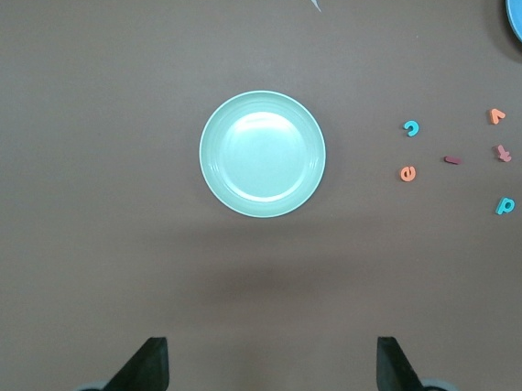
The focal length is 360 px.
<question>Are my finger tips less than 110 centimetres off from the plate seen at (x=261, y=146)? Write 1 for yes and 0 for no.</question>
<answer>1</answer>
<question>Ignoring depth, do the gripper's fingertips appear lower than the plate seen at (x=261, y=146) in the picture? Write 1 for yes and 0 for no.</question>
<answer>1</answer>
